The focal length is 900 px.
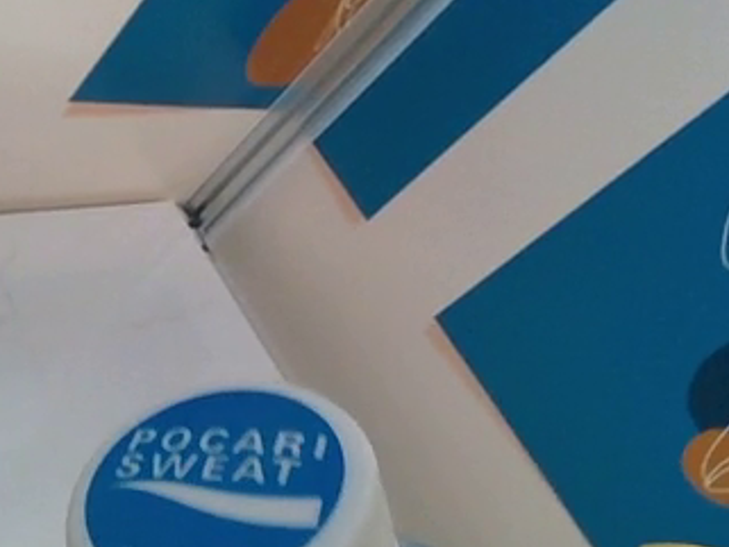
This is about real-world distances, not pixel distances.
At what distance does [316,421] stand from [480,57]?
0.728 m

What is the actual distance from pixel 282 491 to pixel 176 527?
1.0 cm

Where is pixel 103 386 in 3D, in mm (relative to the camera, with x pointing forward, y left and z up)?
(669, 201, -88)

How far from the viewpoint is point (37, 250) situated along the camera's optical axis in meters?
0.704

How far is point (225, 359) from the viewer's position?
0.791 m

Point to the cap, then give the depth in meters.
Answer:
(214, 502), 0.083 meters

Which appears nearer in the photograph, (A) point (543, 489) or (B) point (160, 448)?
(B) point (160, 448)

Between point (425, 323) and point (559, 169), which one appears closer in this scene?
point (559, 169)

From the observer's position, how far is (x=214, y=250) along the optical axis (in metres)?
0.939

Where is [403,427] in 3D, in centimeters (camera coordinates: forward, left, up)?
(86.2, -3.4, -14.6)

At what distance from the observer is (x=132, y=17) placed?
1.966 ft

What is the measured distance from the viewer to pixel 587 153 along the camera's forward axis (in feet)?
2.459

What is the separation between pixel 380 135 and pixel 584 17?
20.5 centimetres

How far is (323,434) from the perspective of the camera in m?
0.090

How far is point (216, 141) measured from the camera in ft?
2.762

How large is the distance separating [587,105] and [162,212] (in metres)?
0.397

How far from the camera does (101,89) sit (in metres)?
0.650

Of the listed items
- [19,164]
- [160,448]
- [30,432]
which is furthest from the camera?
[19,164]
